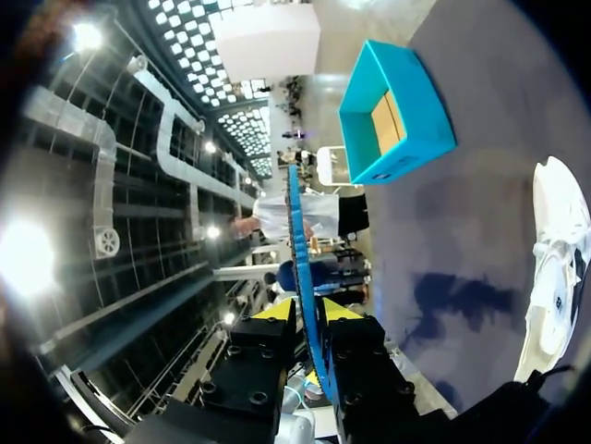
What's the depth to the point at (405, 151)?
I'd estimate 34.0cm.

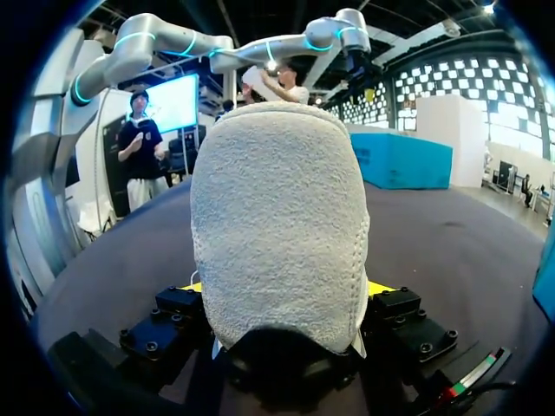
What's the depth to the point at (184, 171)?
I'd estimate 299.8cm.

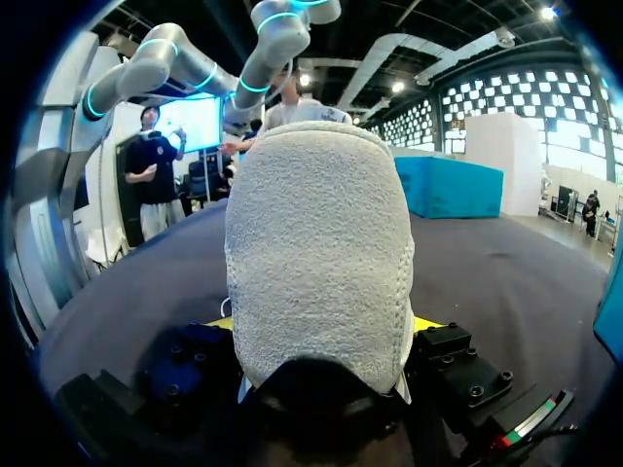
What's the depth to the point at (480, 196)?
I'd estimate 41.3cm.

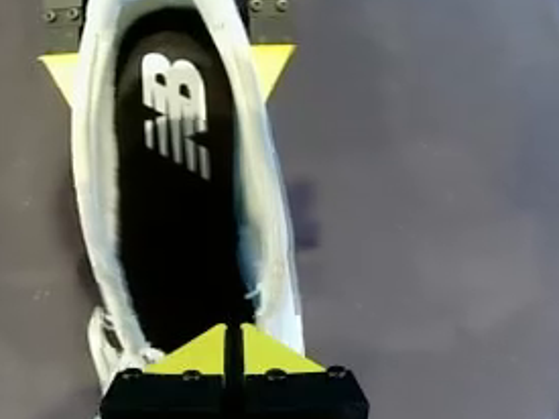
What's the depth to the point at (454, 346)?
I'd estimate 27.0cm.

